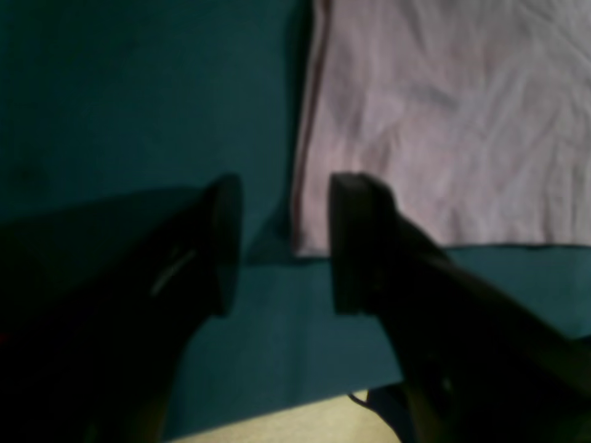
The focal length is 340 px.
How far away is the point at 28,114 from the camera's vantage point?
92 millimetres

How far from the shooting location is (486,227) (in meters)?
0.194

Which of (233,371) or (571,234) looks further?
(571,234)

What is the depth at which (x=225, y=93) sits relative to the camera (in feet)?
0.379

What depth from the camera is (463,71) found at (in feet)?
0.548

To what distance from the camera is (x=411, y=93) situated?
0.152 metres

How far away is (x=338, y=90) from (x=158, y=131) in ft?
0.232

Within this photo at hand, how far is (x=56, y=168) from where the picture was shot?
96mm

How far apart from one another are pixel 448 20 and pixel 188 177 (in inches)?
5.56

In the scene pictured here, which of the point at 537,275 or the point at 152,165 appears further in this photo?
the point at 537,275

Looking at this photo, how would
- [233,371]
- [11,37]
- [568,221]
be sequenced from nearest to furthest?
[11,37] → [233,371] → [568,221]

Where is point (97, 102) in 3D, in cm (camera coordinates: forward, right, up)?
(9.9, -5.8, 3.5)

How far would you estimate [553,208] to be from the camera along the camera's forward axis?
0.227 metres

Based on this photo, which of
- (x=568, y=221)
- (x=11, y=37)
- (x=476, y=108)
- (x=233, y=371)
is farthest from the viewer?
(x=568, y=221)

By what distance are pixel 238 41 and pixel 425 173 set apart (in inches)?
4.08

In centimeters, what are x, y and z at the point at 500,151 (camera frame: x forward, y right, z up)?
(19.0, 11.7, 4.0)

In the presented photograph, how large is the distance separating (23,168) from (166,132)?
40 mm

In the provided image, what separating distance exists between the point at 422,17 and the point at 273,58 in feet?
0.254

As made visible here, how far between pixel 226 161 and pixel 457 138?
122 millimetres

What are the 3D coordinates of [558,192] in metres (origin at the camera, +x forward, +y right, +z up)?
(0.226, 0.179, 0.019)

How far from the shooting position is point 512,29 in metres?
0.180

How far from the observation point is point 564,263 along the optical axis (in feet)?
0.809

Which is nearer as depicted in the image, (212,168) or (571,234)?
(212,168)
